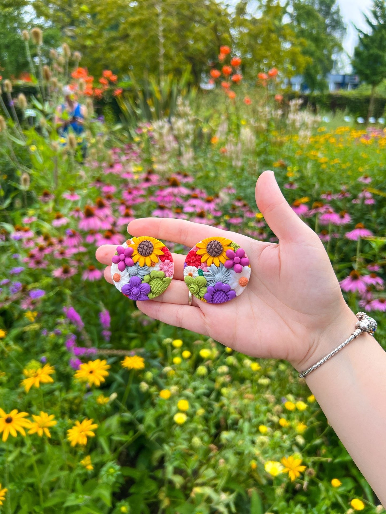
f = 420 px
Query: Longest visible extent of the silver bracelet located at (359, 330)?
Result: 0.057 metres
Query: What's the depth of the silver bracelet located at (359, 330) in this frame?
Result: 0.256 metres
Query: Could you estimate how far the round floral earring located at (217, 270) is from the camera?
Result: 0.287 metres
Query: Any idea how wide the round floral earring located at (217, 270) is?
Result: 0.045 metres
Query: The round floral earring located at (217, 270) from the silver bracelet located at (359, 330), distance?
Result: 0.097 metres
